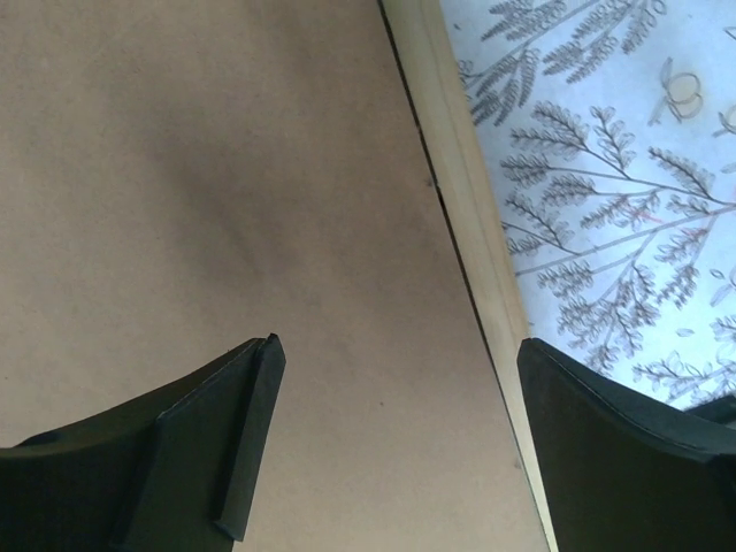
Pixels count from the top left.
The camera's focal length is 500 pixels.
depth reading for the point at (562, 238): 17 cm
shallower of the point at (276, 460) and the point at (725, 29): the point at (725, 29)
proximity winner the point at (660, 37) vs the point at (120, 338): the point at (660, 37)
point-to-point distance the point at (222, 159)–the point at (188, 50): 3 cm
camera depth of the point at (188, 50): 15 cm
